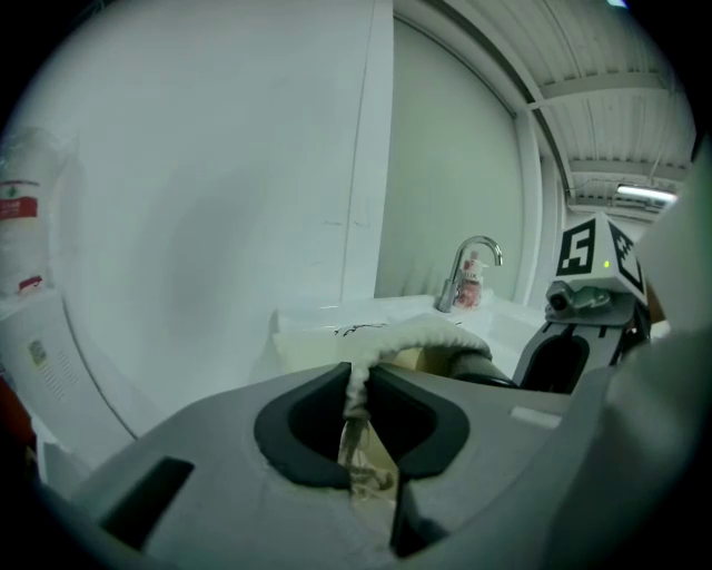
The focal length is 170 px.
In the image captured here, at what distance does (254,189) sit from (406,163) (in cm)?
56.4

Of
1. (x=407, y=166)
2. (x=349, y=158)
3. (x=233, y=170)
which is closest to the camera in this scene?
(x=233, y=170)

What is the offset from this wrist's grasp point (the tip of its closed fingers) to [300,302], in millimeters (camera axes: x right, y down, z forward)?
(-142, -5, 284)

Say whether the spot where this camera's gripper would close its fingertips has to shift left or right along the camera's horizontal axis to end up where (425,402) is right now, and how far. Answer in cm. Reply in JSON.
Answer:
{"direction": "right", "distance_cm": 2.1}

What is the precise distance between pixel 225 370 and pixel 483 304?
94.8 centimetres

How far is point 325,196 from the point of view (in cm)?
35.9

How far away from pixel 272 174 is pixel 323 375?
39.7 cm

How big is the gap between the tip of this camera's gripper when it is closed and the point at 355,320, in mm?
301

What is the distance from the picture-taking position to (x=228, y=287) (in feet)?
1.062

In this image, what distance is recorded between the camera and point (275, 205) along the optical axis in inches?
12.81

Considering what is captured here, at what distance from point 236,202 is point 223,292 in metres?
0.200

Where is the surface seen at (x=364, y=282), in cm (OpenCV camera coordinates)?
(2.1, 0.0, 44.7)

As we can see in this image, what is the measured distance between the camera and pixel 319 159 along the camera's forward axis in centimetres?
33.2

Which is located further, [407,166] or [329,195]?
[407,166]

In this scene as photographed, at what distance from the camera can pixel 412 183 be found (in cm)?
59.5

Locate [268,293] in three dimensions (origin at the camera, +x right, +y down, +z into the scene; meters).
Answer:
(-0.202, 0.026, 0.361)

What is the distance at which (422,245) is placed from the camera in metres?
0.674

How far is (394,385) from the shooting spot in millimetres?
74

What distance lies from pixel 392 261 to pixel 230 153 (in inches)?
23.17

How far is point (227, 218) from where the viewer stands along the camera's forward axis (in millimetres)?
293

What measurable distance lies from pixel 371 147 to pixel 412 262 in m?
0.450

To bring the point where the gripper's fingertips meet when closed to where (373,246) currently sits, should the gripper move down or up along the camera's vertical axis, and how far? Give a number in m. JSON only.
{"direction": "up", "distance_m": 0.147}

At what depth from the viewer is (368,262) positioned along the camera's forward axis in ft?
1.435

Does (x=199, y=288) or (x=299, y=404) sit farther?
(x=199, y=288)

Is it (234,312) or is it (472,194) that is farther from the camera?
(472,194)

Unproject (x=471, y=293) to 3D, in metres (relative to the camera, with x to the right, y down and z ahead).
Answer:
(0.417, 0.041, 0.541)

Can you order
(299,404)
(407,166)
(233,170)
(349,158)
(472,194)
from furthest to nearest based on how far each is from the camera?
(472,194)
(407,166)
(349,158)
(233,170)
(299,404)
